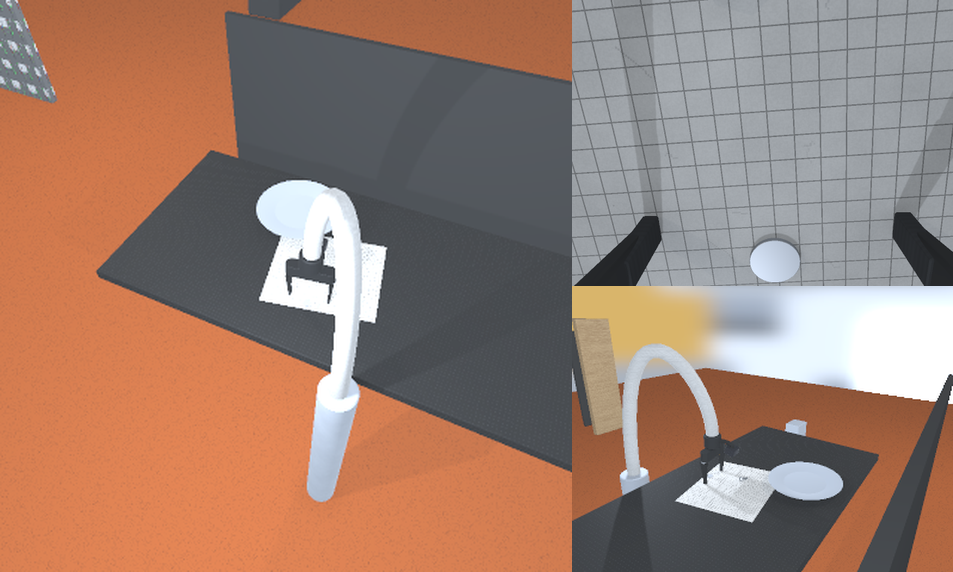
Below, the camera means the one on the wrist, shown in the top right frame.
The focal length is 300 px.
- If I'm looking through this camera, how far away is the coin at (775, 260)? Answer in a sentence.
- The coin at (775, 260) sits about 126 mm away.
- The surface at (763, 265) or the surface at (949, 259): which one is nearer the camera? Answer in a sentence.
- The surface at (949, 259) is closest.
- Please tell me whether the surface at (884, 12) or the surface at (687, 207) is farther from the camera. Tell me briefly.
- The surface at (687, 207).
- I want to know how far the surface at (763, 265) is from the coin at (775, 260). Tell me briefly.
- Estimated: 6 mm.
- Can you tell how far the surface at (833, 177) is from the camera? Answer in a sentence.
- The surface at (833, 177) sits about 116 mm away.
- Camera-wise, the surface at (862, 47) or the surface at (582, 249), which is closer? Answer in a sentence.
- That's the surface at (862, 47).
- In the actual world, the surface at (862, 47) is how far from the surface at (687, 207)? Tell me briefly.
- Somewhere around 88 mm.
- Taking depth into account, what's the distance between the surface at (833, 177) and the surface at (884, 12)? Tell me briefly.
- Roughly 59 mm in a straight line.
